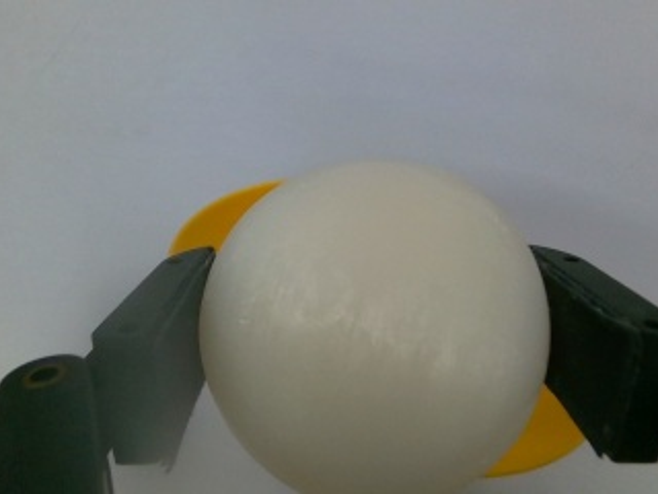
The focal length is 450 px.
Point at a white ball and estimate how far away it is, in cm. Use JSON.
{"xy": [375, 324], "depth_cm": 7.1}
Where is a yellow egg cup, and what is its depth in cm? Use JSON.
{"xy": [552, 437], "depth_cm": 10.7}
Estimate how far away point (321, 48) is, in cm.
24.1
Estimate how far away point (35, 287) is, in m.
0.212
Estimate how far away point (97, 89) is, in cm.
25.8
